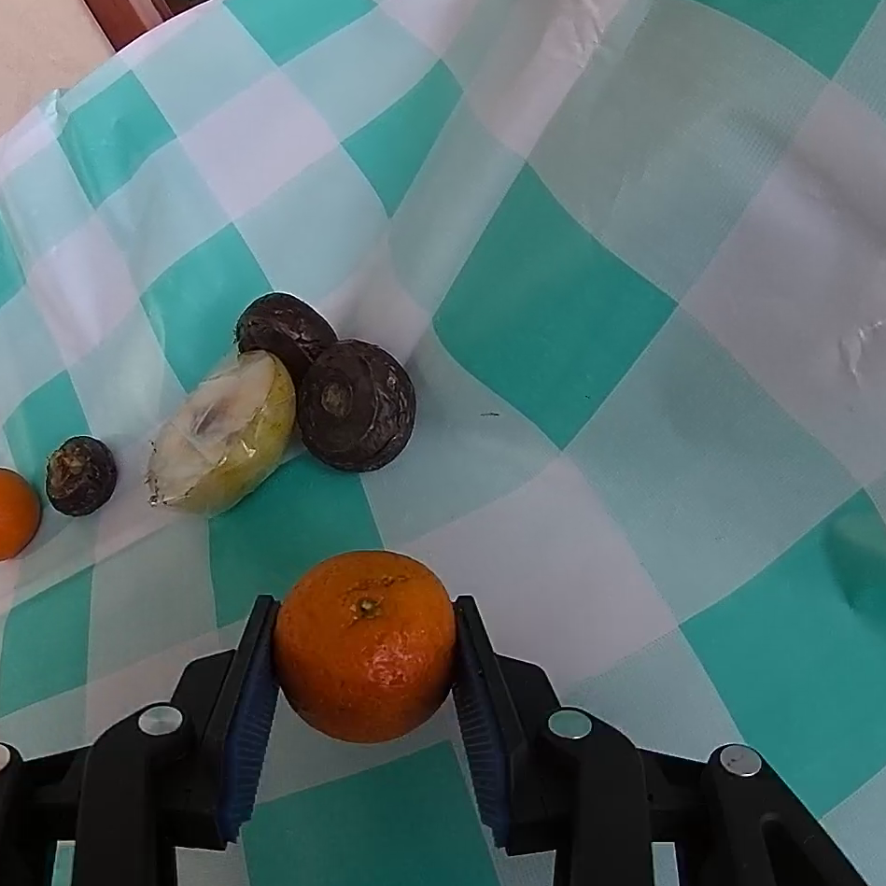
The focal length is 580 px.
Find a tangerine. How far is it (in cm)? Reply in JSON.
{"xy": [367, 630], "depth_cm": 9.8}
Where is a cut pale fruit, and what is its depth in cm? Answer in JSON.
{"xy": [221, 445], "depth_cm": 17.3}
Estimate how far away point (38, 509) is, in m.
0.25
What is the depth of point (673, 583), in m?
0.12
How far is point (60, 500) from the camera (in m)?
0.23
